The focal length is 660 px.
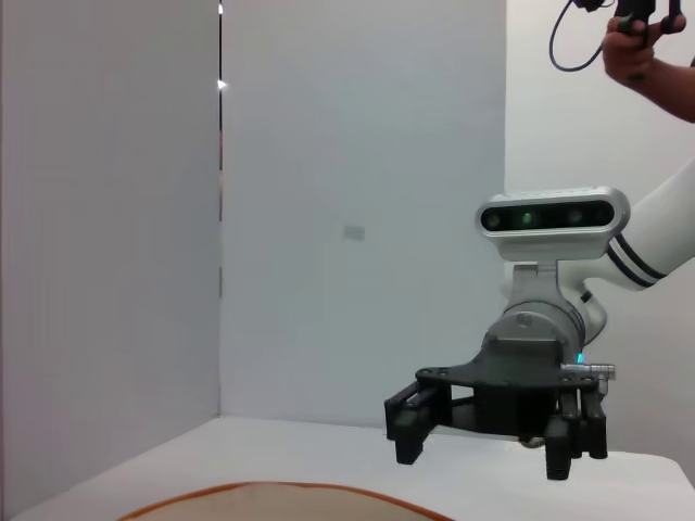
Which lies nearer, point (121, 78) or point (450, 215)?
point (121, 78)

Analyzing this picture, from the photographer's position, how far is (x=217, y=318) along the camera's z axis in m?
0.958

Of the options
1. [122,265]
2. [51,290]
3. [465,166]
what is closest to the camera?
[51,290]

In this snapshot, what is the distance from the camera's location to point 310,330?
0.927 metres

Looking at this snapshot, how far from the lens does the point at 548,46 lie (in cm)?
152.0

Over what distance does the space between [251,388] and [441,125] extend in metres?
0.454

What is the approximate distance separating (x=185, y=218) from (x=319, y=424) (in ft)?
1.095

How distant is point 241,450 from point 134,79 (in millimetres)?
449

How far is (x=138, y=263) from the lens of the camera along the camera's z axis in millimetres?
771

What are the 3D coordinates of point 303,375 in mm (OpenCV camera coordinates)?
(-52, 157, 930)

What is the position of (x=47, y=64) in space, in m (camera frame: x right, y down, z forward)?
(-0.277, -0.189, 0.633)

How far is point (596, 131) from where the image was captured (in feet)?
4.910

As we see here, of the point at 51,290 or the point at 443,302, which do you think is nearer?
the point at 51,290

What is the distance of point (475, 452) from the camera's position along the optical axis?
2.501 ft

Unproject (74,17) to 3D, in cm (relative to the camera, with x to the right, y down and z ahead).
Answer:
(-26.5, -24.6, 66.8)

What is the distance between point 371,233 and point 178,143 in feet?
0.919

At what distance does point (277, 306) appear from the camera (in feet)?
3.085

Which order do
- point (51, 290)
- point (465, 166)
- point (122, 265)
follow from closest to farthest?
point (51, 290) → point (122, 265) → point (465, 166)

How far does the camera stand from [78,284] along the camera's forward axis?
67.2 centimetres

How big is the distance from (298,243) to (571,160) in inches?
33.47

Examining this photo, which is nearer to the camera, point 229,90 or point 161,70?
point 161,70

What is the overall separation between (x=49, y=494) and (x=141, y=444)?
0.152 m

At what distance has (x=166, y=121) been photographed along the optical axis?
0.831 meters
